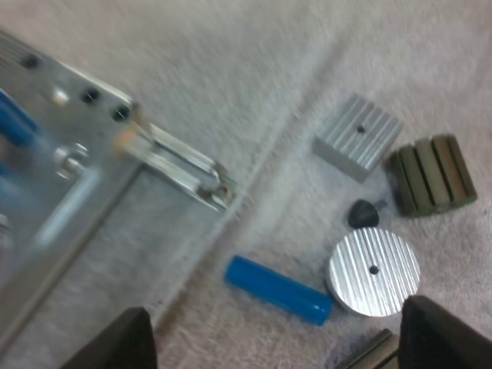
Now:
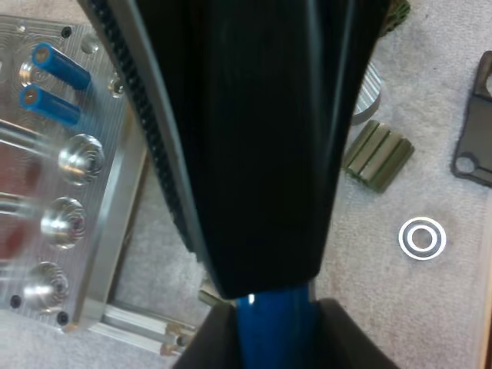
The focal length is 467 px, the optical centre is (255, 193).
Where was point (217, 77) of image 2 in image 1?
moved
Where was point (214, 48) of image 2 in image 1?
moved
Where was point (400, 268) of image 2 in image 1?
out of view
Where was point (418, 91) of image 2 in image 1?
[453, 302]
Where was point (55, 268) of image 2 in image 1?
out of view
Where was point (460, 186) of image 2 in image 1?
out of view
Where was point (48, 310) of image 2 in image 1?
out of view
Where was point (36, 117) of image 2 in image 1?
out of view
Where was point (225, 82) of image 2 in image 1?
moved
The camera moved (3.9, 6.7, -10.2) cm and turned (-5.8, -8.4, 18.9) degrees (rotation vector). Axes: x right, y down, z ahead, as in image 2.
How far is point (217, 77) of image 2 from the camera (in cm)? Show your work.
In image 1: it moved, so can't triangulate
Depth ≈ 6.6 cm
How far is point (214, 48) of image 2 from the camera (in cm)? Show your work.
In image 1: it moved, so can't triangulate
Depth ≈ 6.5 cm
